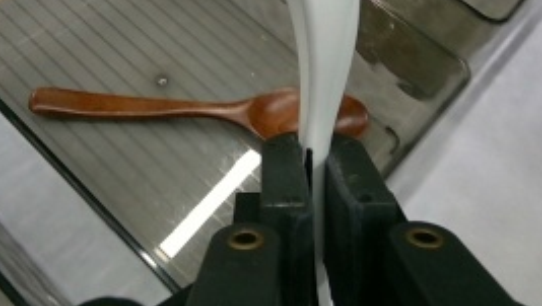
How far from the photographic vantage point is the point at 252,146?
9.73 inches

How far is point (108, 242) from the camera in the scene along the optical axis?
0.718 feet

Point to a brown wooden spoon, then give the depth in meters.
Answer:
(185, 108), 0.244 meters

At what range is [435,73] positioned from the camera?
0.832ft

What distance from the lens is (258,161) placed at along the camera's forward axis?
24.4 centimetres

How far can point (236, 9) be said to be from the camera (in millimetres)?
286

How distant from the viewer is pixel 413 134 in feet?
0.87

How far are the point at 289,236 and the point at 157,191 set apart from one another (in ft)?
0.55

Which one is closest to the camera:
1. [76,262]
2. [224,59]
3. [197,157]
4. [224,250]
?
[224,250]

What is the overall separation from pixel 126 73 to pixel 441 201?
195mm

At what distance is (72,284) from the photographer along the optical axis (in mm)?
208

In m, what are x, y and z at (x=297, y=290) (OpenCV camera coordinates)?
(0.004, 0.023, 0.074)

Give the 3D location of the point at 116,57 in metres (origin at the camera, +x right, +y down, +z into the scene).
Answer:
(-0.092, -0.057, 0.260)

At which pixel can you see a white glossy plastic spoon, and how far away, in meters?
(319, 25), 0.084 meters

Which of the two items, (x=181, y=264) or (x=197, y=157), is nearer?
(x=181, y=264)

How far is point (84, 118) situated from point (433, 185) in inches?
7.86

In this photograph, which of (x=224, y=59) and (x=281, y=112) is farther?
(x=224, y=59)

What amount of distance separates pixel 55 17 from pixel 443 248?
274 millimetres

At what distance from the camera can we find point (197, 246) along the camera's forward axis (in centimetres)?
22.1
